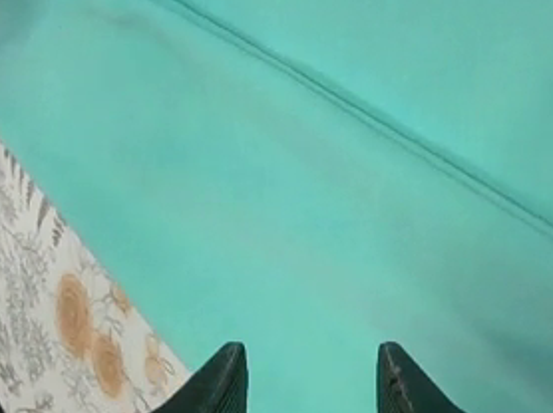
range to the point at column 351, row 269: 21.9 cm
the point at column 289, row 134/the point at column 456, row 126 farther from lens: The point at column 289, row 134
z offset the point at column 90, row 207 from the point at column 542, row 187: 18.4 cm
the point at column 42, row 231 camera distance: 40.4 cm
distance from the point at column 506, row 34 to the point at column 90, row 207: 22.6 cm
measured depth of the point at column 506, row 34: 17.6 cm
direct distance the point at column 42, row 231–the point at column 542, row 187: 29.4 cm
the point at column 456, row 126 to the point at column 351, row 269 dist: 5.3 cm
